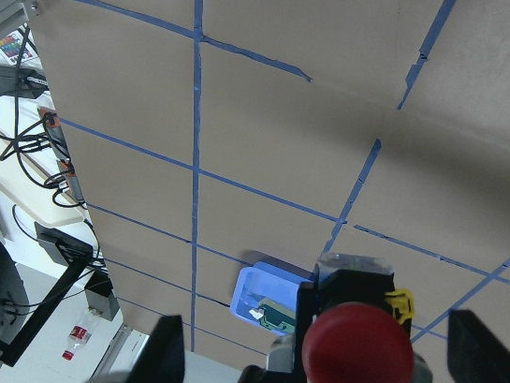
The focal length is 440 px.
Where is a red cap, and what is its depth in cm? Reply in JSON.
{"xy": [357, 347], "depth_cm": 15.2}
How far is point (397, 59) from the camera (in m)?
0.44
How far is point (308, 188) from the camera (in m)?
0.63
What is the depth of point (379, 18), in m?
0.42
